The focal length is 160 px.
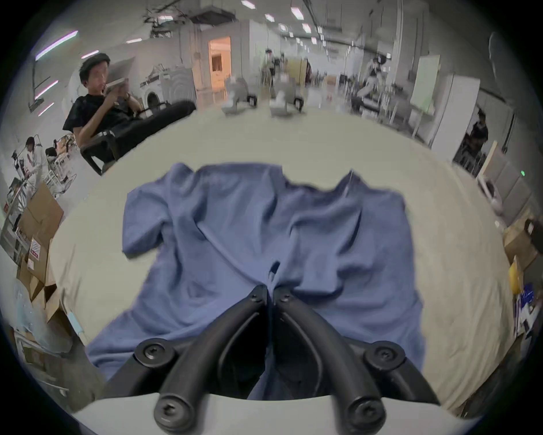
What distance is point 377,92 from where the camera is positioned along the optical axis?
2.554 meters

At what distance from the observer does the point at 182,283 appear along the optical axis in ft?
0.534

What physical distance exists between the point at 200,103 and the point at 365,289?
4786 mm

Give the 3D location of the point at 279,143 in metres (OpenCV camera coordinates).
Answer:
(0.022, -0.192, 0.393)

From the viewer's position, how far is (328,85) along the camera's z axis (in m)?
4.404

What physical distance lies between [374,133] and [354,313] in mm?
737

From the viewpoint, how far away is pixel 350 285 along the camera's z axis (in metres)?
0.161

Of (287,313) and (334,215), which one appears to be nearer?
(287,313)

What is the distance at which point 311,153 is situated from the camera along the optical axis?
1.191 feet

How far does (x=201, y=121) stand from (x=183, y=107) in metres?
0.243

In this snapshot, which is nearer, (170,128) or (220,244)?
(220,244)

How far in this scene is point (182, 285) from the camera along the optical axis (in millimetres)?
162

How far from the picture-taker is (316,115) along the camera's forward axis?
0.622m

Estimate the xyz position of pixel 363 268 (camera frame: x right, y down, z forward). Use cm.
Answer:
(10.6, 5.9, 16.4)

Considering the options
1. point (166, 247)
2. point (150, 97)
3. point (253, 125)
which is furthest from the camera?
point (150, 97)

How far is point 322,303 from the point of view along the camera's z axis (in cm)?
15.0

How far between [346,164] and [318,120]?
0.348 metres

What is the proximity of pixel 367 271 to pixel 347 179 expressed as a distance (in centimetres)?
15.5

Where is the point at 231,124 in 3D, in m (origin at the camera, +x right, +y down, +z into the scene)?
(-0.138, -0.321, 0.493)

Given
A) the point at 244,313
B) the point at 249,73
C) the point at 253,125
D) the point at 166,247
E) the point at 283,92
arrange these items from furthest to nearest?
1. the point at 249,73
2. the point at 283,92
3. the point at 253,125
4. the point at 166,247
5. the point at 244,313

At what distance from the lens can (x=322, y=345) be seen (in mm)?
50

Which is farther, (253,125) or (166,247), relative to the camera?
(253,125)

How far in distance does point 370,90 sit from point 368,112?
643 millimetres
